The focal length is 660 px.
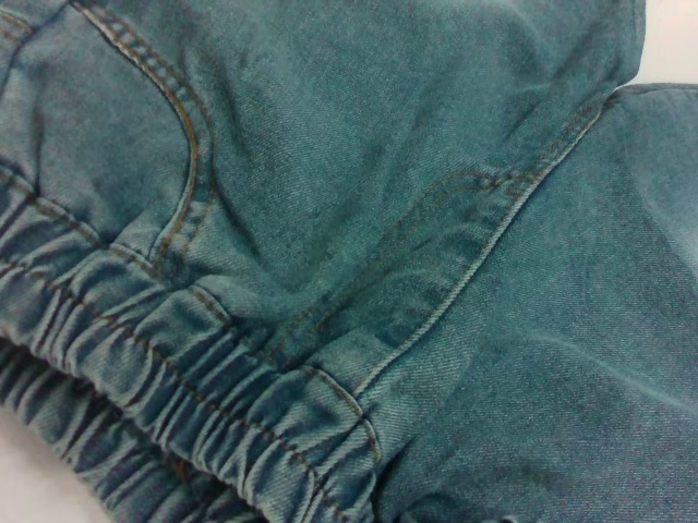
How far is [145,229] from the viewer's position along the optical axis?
0.215 m

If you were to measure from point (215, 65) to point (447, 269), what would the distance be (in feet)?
0.388

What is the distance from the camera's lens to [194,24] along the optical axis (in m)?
0.257

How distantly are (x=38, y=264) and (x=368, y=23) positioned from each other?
186 mm

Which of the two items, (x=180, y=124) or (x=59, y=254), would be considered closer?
(x=59, y=254)

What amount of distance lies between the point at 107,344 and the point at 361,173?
122 mm

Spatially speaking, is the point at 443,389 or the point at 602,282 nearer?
the point at 443,389

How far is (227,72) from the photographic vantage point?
25.3cm

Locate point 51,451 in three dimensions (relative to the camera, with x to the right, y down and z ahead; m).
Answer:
(-0.081, 0.052, 0.188)

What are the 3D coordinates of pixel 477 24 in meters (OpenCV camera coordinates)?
(0.068, -0.120, 0.334)

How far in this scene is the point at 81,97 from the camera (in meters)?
0.227

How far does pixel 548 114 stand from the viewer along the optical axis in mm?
324

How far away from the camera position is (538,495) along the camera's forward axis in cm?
23.8

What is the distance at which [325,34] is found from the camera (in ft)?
0.958

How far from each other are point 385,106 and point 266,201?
8.1cm

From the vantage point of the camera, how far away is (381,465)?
21.4 cm

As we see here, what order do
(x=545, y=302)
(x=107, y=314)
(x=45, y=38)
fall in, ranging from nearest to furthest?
1. (x=107, y=314)
2. (x=45, y=38)
3. (x=545, y=302)

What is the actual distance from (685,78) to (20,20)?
0.356 m

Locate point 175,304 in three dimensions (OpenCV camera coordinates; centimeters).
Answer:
(-5.0, 1.2, 19.9)

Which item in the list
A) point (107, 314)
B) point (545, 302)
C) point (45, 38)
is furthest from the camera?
point (545, 302)

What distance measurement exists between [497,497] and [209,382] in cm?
10.9

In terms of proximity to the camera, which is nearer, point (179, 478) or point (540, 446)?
point (179, 478)

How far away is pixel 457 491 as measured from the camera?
0.227 m
